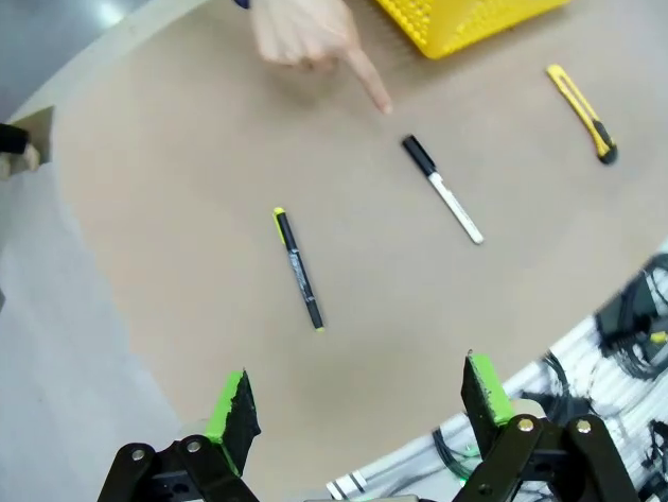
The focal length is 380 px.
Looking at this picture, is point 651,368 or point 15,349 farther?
point 15,349

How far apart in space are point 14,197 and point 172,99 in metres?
1.579

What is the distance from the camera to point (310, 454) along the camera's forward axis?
1.290 feet

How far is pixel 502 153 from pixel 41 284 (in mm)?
1727

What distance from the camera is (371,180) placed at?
15.93 inches

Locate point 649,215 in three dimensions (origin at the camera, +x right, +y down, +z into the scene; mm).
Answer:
(428, -49, 394)

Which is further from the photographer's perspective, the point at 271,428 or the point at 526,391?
the point at 526,391

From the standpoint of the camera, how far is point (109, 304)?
1.299 meters

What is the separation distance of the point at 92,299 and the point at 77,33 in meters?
1.293

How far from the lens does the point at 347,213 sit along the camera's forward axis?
40.4 cm

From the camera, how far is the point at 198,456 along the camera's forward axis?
0.291 ft

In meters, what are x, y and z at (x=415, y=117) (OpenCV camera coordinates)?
(0.091, -0.149, 0.406)

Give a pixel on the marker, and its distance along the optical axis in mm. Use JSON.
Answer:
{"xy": [443, 189], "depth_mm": 395}

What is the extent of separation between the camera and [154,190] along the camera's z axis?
0.411m

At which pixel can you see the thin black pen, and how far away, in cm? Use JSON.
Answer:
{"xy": [299, 269], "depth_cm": 39.5}

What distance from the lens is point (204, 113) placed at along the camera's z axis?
0.412 metres

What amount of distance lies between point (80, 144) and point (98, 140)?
32 mm

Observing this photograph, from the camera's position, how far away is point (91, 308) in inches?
51.16

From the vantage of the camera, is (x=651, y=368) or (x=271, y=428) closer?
(x=271, y=428)
